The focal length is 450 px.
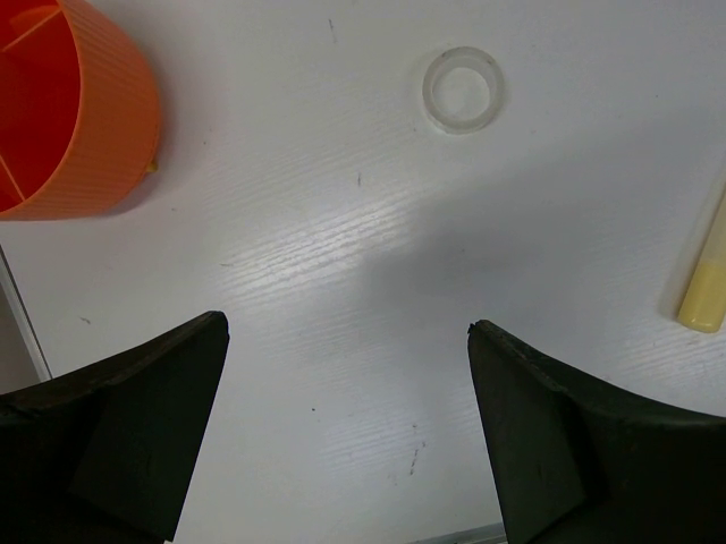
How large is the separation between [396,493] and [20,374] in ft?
1.054

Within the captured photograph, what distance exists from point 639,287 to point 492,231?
10.4 cm

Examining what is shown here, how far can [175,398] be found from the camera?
11.1 cm

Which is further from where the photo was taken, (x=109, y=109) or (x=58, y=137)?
(x=58, y=137)

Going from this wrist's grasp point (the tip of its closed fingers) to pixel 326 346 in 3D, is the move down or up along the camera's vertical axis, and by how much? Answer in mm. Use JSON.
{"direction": "down", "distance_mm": 35}

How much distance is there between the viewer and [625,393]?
0.083m

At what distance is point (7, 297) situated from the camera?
362mm

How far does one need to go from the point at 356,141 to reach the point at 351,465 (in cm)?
23.9

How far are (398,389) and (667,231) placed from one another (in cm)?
21.0

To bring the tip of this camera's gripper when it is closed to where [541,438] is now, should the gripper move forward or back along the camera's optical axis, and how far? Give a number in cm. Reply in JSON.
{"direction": "back", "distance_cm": 6.1}

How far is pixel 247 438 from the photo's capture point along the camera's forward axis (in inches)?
13.56

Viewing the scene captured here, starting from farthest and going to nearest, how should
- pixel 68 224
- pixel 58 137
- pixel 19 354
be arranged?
pixel 19 354, pixel 68 224, pixel 58 137

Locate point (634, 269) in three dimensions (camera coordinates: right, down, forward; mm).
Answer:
(181, -5, 295)

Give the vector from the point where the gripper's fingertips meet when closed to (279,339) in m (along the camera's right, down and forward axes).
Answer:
(-0.056, 0.031, 0.182)

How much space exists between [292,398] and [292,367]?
0.024 m

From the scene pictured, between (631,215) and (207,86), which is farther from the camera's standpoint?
(207,86)

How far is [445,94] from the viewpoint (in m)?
0.296

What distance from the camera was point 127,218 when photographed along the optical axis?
0.336 m

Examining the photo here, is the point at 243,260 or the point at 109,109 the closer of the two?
the point at 109,109

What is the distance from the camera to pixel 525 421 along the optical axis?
0.321 ft

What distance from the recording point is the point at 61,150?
27.4cm

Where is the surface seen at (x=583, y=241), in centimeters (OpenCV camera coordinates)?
(14.8, -2.3, 29.7)

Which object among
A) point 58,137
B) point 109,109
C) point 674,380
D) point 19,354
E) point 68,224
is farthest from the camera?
point 19,354

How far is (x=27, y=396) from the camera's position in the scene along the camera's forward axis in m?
0.079

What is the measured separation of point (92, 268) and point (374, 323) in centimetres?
22.4

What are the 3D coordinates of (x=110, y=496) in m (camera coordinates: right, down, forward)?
(-0.048, 0.042, 0.083)

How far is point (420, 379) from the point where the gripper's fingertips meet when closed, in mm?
188
